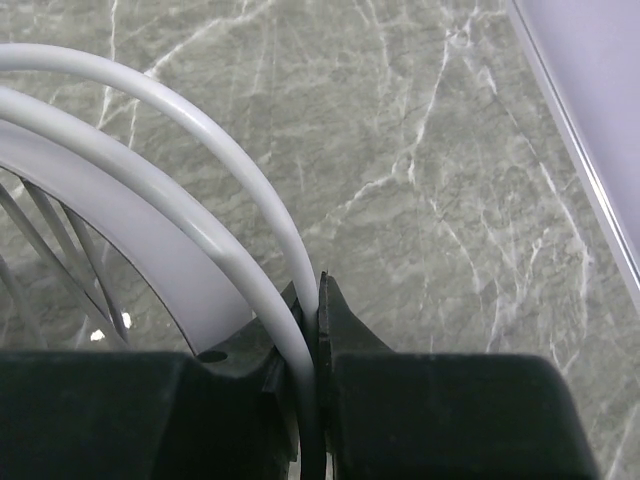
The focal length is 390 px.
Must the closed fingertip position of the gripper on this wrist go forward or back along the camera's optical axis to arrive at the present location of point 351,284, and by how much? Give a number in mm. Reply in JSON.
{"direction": "forward", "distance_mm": 141}

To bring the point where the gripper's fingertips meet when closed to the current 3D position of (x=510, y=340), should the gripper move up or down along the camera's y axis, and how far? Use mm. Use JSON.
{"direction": "down", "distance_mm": 64}

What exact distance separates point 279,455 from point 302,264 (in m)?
0.049

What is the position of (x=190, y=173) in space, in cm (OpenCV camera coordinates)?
(-9.8, -4.6, 28.1)

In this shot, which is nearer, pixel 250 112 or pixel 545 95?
pixel 250 112

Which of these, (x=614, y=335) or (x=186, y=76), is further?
(x=614, y=335)

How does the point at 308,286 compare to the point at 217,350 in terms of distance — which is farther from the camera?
the point at 308,286

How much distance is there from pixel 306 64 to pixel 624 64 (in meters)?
0.324

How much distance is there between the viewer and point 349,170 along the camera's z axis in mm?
315

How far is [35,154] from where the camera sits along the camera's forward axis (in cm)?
8.6

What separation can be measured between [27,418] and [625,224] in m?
0.500

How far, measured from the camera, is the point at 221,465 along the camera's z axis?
1.76 inches

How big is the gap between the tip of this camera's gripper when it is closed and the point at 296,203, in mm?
155

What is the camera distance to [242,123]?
11.89 inches

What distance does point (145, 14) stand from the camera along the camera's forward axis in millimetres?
305

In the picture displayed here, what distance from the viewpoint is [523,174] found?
363mm

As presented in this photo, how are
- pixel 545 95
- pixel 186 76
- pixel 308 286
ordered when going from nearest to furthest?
pixel 308 286
pixel 186 76
pixel 545 95

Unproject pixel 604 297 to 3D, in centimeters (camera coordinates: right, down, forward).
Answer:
(24.9, 5.3, 35.0)

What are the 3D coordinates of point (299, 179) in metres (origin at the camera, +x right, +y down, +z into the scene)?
(-0.021, -0.045, 0.302)

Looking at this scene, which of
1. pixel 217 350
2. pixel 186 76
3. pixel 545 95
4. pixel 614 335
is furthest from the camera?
pixel 545 95

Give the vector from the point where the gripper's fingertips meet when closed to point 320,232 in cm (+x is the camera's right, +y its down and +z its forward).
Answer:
(0.0, -2.3, 14.6)

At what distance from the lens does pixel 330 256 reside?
292 millimetres

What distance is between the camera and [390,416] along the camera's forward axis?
31 mm

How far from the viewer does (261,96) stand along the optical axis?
31.3cm

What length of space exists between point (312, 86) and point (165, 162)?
135 mm

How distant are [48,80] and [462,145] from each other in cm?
32.8

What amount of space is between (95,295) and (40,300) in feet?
0.099
